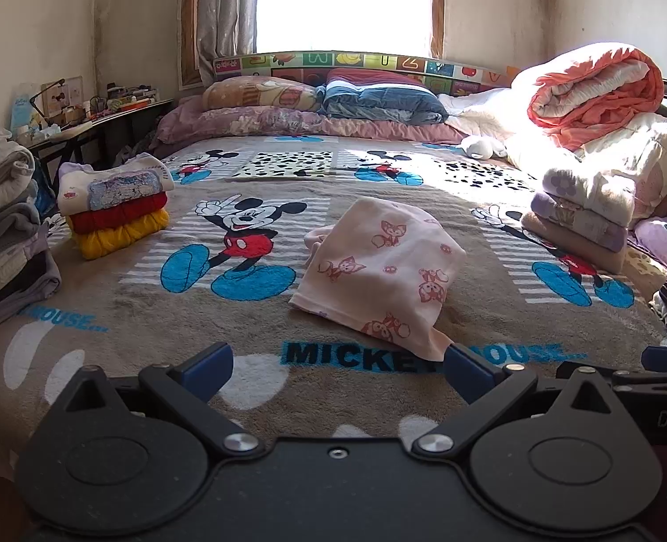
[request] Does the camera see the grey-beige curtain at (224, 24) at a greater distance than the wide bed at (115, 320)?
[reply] Yes
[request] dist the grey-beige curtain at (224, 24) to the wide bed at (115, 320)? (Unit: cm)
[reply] Around 171.7 cm, point to point.
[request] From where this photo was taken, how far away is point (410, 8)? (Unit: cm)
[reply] Somewhere near 135.5 cm.
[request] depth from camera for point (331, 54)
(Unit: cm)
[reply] 149.0 cm or so.
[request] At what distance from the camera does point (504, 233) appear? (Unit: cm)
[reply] The camera is 57.0 cm from point (504, 233).
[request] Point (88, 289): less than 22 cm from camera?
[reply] No
